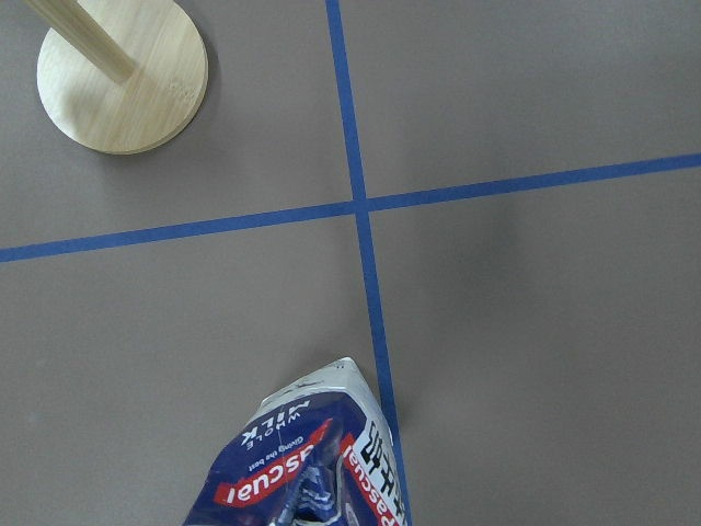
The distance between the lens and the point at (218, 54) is 15.3 inches.
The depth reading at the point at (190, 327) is 14.8 inches.
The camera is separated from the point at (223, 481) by 8.5 inches.
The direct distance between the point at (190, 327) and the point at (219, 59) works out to 8.0 inches.
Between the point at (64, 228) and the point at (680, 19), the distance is 19.4 inches.
